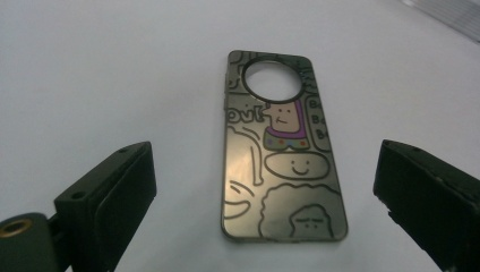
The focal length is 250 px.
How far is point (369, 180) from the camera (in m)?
0.185
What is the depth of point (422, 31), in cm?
30.2
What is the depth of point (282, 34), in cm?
26.9
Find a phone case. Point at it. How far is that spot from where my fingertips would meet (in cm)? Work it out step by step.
Where the fingertips would meet: pixel (261, 152), depth ≈ 11.4 cm
Phone case: pixel (282, 206), depth ≈ 15.4 cm
Forward = object depth − fingertip depth = 15.4 − 11.4 = 4.0 cm
Right of the fingertips ≈ 1.7 cm
Down from the fingertips ≈ 3.7 cm
Total distance = √(forward² + right² + down²) = √(4.0² + 1.7² + 3.7²) = 5.7 cm
